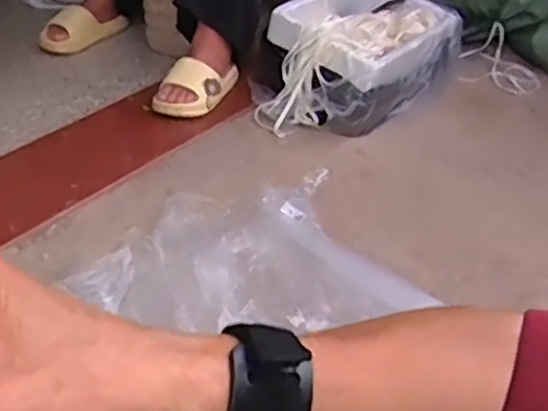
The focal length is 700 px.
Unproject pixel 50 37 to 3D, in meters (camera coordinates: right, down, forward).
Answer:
(-0.484, -0.364, 1.470)

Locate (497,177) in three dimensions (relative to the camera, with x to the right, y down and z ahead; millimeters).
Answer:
(407, -52, 1305)

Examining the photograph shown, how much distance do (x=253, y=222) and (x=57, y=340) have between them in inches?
31.56

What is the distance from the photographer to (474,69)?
62.83 inches

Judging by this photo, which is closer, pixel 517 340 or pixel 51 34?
pixel 517 340

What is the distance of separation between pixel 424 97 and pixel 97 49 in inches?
27.76

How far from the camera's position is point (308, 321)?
972 mm

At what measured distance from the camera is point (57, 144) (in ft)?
3.972

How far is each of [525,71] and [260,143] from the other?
704mm

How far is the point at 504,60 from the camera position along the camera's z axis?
1.625 m

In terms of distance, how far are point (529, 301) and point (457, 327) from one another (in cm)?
85.1

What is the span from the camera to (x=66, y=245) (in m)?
1.021

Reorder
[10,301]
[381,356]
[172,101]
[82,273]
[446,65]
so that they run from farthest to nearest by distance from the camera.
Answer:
1. [446,65]
2. [172,101]
3. [82,273]
4. [381,356]
5. [10,301]

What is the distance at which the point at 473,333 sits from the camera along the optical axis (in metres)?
0.324

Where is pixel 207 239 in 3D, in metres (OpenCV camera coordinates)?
(-0.097, 0.050, 1.004)

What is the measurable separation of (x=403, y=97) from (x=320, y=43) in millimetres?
205

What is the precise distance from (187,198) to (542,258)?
0.577m

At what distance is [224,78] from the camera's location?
134.5 centimetres

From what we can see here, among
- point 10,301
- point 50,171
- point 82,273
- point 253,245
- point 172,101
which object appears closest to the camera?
point 10,301

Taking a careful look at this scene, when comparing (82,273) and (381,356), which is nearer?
(381,356)

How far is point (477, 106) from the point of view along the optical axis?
1.483 m

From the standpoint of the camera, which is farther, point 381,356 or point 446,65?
point 446,65

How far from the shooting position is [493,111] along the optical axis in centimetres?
149.9
